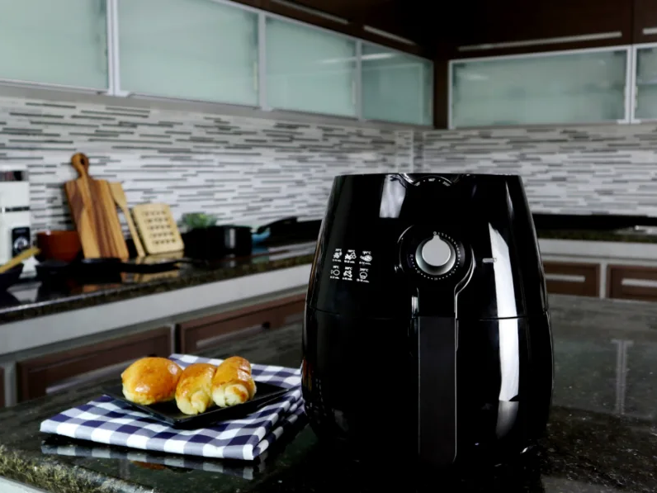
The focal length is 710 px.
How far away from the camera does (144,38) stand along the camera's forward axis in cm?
245

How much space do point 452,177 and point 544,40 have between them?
3.65 m

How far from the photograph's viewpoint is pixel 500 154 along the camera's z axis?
4453 millimetres

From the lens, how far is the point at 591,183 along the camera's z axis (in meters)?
4.20

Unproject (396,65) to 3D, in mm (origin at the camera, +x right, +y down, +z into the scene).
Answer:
(372, -991, 3913)

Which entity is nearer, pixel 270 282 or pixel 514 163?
pixel 270 282

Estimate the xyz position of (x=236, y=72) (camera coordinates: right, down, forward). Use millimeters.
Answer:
(-369, -698, 2836)

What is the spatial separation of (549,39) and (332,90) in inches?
53.6

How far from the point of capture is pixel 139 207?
2.82m

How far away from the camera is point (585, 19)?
3.81 m

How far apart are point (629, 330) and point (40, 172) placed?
207cm

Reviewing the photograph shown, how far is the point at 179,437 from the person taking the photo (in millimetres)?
685

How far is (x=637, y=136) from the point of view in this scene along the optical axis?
404 cm

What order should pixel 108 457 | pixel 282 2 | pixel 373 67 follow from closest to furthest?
pixel 108 457
pixel 282 2
pixel 373 67

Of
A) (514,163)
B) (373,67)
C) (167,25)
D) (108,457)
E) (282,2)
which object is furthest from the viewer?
(514,163)

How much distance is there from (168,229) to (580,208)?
2524mm

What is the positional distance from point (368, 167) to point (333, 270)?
3.84 metres

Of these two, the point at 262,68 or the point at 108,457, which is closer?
the point at 108,457

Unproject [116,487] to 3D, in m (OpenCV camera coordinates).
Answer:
(-0.18, 0.21, 0.61)

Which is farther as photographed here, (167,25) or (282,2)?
(282,2)

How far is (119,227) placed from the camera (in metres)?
2.69

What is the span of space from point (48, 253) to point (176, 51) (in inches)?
33.7

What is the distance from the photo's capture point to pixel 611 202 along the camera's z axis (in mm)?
4157
